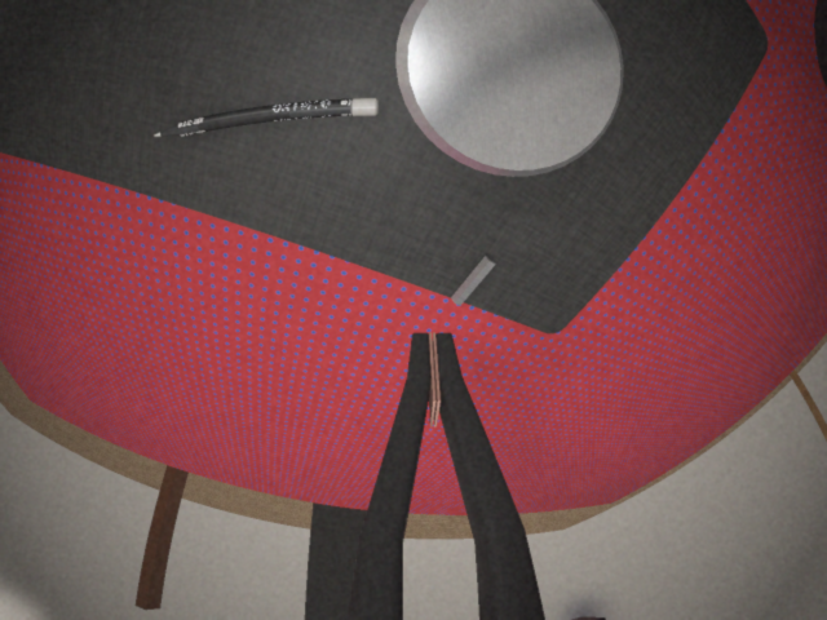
After a 10 centimetres push forward along its pointing axis, is the end effector still shy of the driver bit? Return a boolean. false
What advance is still needed to bring the fingertips level with the pen in centimetres? Roughly is fine. about 5 centimetres
How far ahead, along the approach direction, is the can from the gripper fingers in centimetres? Roughly is fine. about 3 centimetres
